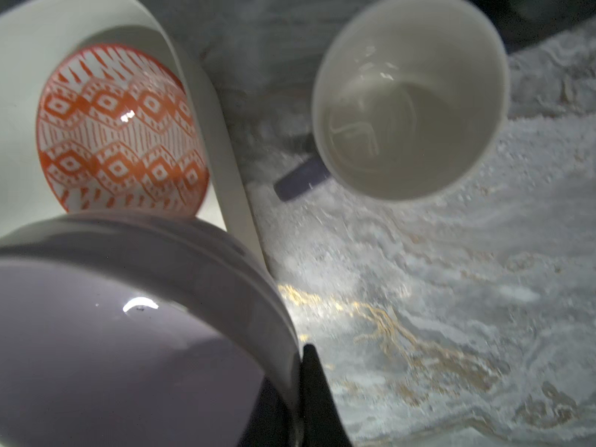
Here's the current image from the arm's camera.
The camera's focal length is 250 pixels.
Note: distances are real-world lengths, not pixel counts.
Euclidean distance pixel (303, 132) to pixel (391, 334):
19.2 centimeters
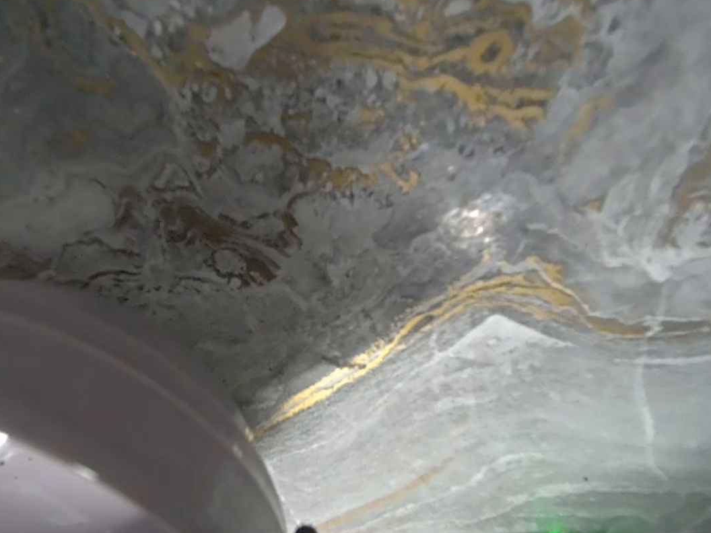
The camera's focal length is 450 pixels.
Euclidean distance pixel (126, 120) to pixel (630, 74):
10.3 centimeters
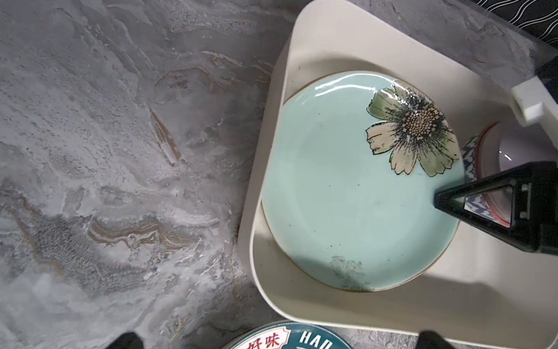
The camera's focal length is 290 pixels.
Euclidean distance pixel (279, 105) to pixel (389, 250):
17.8 centimeters
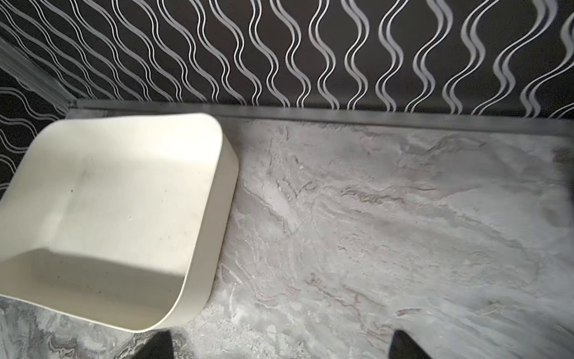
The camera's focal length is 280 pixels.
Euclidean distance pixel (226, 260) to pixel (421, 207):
24.9 centimeters
